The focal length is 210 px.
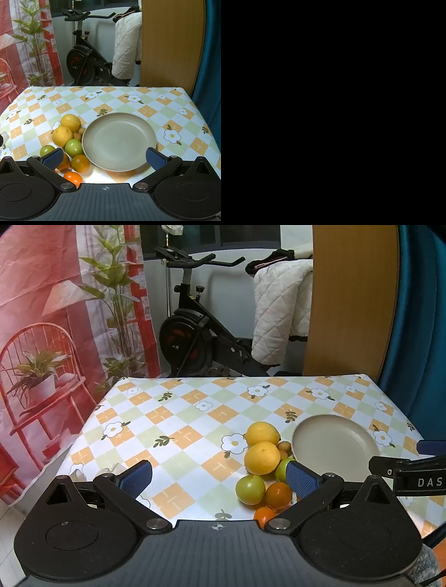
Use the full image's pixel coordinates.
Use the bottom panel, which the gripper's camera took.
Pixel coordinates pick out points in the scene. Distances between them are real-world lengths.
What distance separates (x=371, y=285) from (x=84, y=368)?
3.982 ft

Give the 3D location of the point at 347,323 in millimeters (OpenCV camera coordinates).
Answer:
(449, -313, 573)

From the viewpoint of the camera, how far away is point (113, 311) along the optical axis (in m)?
0.85

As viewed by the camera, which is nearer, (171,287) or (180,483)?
(180,483)

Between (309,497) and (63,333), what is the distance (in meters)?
0.99

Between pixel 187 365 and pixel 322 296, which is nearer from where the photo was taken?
pixel 322 296

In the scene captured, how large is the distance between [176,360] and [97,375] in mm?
683

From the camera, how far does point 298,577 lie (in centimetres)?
3.6

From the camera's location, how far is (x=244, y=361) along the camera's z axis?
1.21m

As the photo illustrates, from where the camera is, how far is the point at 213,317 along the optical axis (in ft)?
3.92

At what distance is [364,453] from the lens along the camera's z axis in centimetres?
35.0

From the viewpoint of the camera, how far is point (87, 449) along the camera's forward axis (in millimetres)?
416

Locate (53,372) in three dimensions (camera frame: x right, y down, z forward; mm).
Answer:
(-712, -178, 681)

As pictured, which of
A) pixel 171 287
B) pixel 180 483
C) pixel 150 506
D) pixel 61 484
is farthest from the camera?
pixel 171 287

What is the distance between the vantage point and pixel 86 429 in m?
0.47

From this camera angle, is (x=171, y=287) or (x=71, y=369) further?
(x=171, y=287)

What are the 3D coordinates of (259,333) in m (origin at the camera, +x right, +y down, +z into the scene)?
(0.187, -0.366, 0.891)

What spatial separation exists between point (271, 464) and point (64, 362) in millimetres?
913

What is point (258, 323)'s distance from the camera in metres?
0.88

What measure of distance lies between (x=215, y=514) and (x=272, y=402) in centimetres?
32.0

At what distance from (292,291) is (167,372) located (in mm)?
1149

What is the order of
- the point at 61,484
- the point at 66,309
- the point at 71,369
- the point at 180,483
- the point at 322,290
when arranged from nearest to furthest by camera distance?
the point at 61,484 → the point at 180,483 → the point at 322,290 → the point at 66,309 → the point at 71,369

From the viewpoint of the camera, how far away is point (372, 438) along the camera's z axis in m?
0.35
